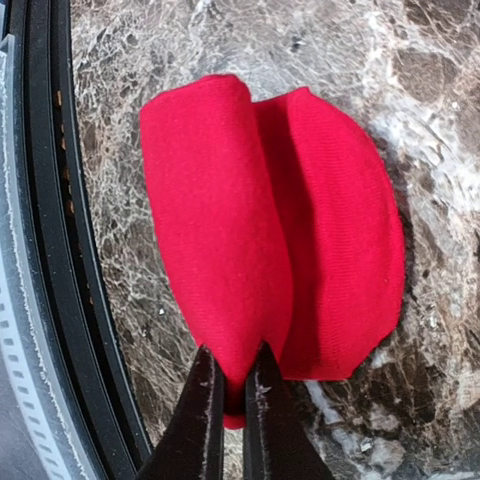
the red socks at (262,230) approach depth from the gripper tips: 1.3 cm
